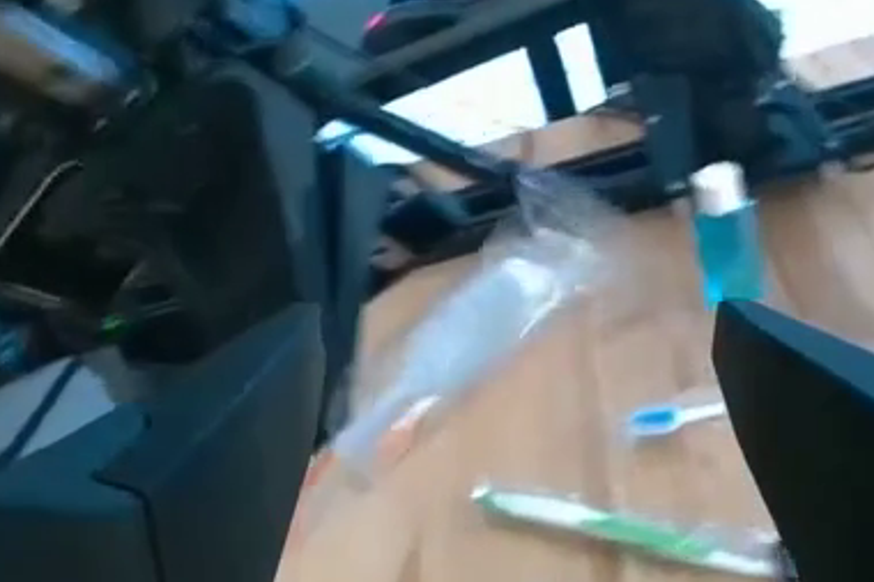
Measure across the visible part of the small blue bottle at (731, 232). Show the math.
True size ≈ 3.6 cm
Endpoints: (695, 238), (758, 228)
Apparent size = √((758 - 695)² + (238 - 228)²) = 64 px
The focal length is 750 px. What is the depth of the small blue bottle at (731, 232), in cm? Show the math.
Depth = focal length · true size / apparent size = 750 · 3.6 / 64 = 42.2 cm
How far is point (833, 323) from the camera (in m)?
0.417
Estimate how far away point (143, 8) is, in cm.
19.1
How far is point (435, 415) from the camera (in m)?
0.462
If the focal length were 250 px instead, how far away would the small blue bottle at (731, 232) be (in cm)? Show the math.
Depth = focal length · true size / apparent size = 250 · 3.6 / 64 = 14.1 cm
